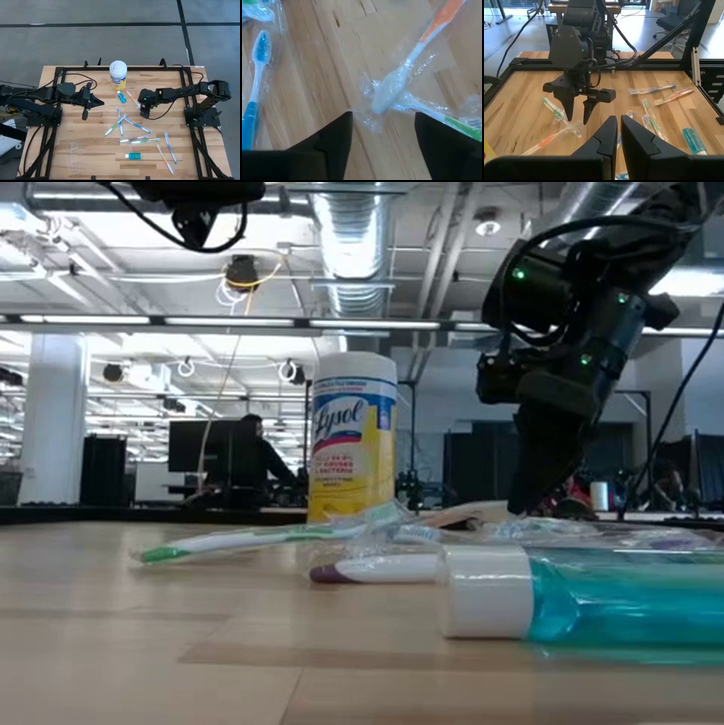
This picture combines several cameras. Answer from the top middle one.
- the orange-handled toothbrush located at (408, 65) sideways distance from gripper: Right 23 mm.
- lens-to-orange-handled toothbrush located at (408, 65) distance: 136 mm.
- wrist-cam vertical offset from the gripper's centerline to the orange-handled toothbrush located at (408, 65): Up 28 mm.
